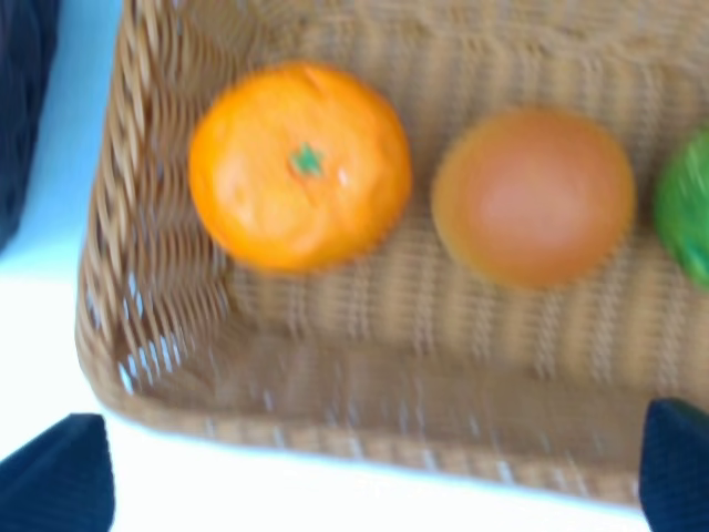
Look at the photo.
Which of the two, the green fruit at [687, 217] or the spot at pixel [412, 355], is further from the camera? spot at pixel [412, 355]
What's the camera depth reading for the spot at pixel [494, 37]? Answer in millimetres. Just the number. 260
What's farther from the viewpoint: the spot at pixel [133, 468] or the spot at pixel [153, 202]? spot at pixel [133, 468]
Which is the more distant of the spot at pixel [318, 216] and the spot at pixel [185, 318]? spot at pixel [185, 318]
Is the gap between the camera and the spot at pixel [319, 154] smaller than 130 millimetres? Write 1 for yes and 0 for no. 0
